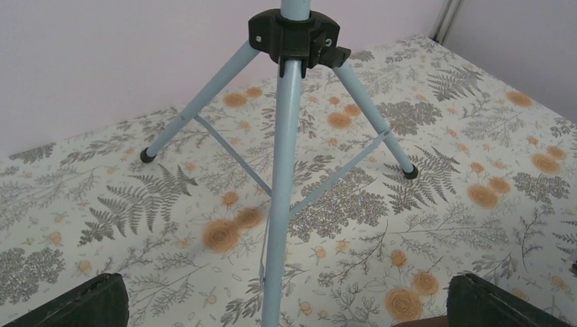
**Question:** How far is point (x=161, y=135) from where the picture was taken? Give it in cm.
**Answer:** 41.5 cm

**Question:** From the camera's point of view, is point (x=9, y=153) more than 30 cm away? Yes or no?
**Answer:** yes

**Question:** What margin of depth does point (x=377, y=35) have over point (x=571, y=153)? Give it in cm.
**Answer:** 17.4 cm

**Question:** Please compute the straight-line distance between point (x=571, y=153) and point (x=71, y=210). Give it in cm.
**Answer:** 74.4 cm

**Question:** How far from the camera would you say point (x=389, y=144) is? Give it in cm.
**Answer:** 39.8 cm

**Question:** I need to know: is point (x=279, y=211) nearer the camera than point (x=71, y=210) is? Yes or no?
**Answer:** yes

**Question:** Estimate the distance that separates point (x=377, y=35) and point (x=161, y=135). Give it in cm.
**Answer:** 52.3 cm

